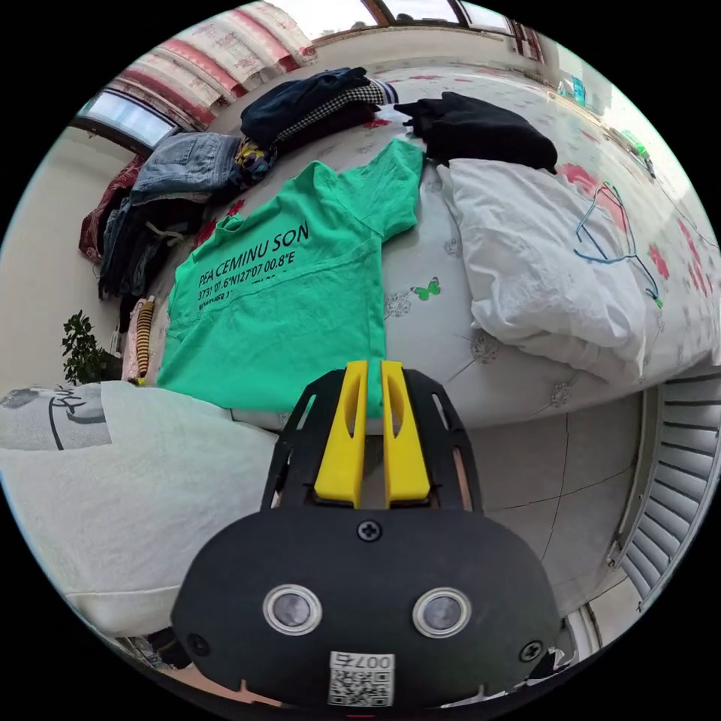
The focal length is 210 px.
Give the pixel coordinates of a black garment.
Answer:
(481, 131)

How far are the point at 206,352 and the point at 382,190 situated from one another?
0.468 meters

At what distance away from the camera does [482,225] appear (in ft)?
0.579

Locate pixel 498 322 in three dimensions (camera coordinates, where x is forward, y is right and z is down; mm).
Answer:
(176, 135, -43)

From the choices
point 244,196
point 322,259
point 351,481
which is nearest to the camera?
point 351,481

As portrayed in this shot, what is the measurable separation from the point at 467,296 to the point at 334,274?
19.0 cm

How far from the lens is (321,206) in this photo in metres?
0.319

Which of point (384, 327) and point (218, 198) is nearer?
point (384, 327)

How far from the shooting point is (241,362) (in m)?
0.344

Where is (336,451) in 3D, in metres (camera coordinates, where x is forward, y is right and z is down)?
(0.071, -0.008, 0.030)

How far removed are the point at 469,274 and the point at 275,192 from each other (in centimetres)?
52.9

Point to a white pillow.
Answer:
[541,270]

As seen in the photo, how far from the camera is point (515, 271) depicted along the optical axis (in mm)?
162

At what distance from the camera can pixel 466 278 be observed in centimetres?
24.2

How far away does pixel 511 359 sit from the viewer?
21.2 centimetres

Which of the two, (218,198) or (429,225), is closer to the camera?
(429,225)

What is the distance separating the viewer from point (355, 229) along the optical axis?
296 mm

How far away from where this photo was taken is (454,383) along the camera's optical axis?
9.24 inches

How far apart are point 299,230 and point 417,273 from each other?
0.242 m
